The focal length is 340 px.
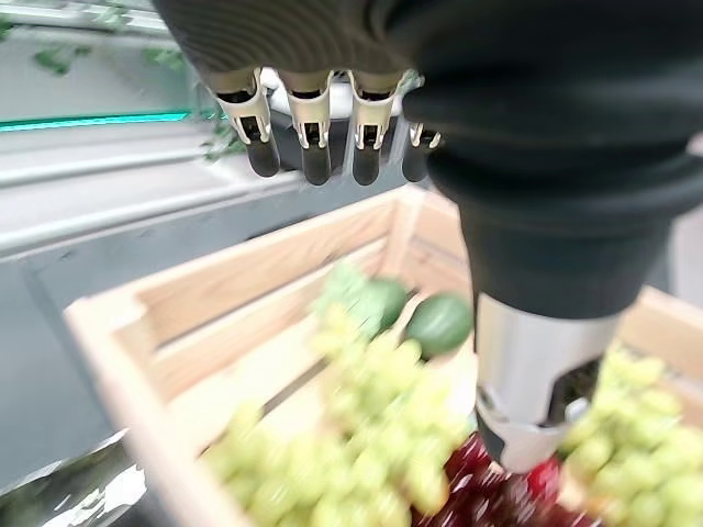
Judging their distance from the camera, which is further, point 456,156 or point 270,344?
point 270,344

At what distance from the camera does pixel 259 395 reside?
0.311m

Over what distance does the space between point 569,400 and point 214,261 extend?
0.230 metres

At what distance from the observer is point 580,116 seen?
4.5cm

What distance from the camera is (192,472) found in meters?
0.135

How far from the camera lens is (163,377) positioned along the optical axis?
0.878ft

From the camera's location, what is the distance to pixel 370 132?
0.161 metres

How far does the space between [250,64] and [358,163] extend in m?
0.108

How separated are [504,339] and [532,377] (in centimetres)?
1.0

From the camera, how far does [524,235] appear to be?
0.207ft

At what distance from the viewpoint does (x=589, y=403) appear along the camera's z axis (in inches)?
3.22

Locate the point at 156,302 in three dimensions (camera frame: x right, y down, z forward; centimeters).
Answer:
(-13.1, 1.3, 22.3)

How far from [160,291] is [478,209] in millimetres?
217

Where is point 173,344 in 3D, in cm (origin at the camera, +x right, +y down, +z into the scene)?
(-14.0, 4.6, 25.9)

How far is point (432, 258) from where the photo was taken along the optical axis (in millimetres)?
416

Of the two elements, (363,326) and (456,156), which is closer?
(456,156)

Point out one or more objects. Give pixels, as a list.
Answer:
- grapes (375, 438)

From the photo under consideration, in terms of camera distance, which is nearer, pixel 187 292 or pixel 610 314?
pixel 610 314
